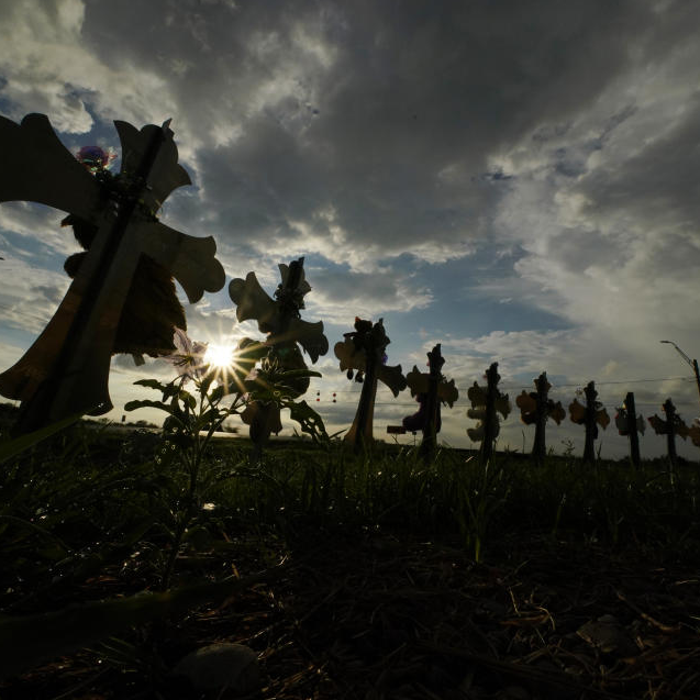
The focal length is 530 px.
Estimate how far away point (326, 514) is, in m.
0.590
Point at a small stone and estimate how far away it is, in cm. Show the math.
Pixel: (221, 668)
Endpoints: (176, 666), (259, 669)
Apparent size = √((259 - 176)² + (669 - 666)²) = 83 px
True size ≈ 6.3 cm
Distance = focal length × true size / apparent size = 530 × 6.3 / 83 = 40.2 cm
